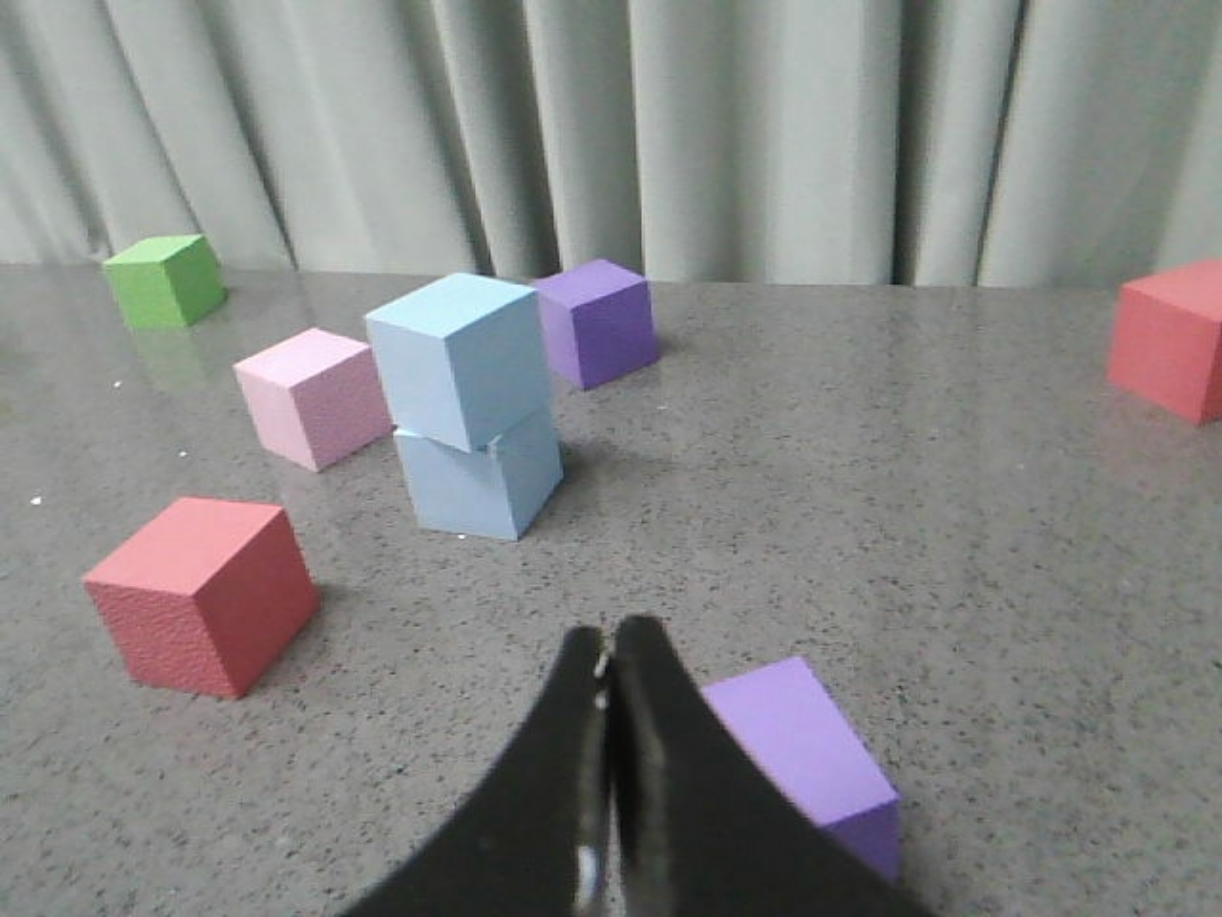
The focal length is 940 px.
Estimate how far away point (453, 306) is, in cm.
44.9
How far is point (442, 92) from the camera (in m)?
0.787
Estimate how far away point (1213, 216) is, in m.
0.630
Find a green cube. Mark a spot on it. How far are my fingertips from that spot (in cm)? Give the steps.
Where the fingertips would meet: at (629, 694), depth ≈ 11.7 cm
Green cube: at (163, 281), depth ≈ 79.3 cm
Forward = object depth - fingertip depth = 79.3 - 11.7 = 67.6 cm
Right of the fingertips ≈ -37.3 cm
Down from the fingertips ≈ -16.2 cm
Distance = √(forward² + right² + down²) = √(67.6² + (-37.3)² + (-16.2)²) = 78.9 cm
